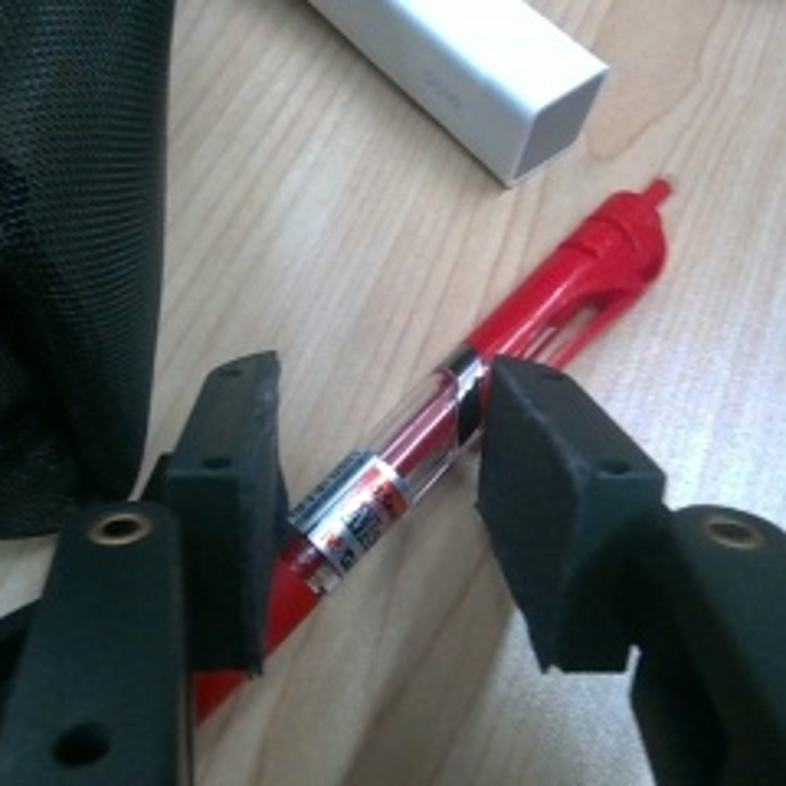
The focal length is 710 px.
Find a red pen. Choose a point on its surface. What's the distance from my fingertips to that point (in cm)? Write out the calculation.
Where the fingertips would meet: at (378, 441), depth ≈ 11.4 cm
Red pen: at (591, 280), depth ≈ 10.5 cm
Forward = object depth - fingertip depth = 10.5 - 11.4 = -0.9 cm
Right of the fingertips ≈ 3.1 cm
Down from the fingertips ≈ -2.4 cm
Total distance = √(forward² + right² + down²) = √((-0.9)² + 3.1² + (-2.4)²) = 4.0 cm
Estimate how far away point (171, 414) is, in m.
0.118
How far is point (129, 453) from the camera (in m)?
0.095
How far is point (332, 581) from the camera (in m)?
0.103
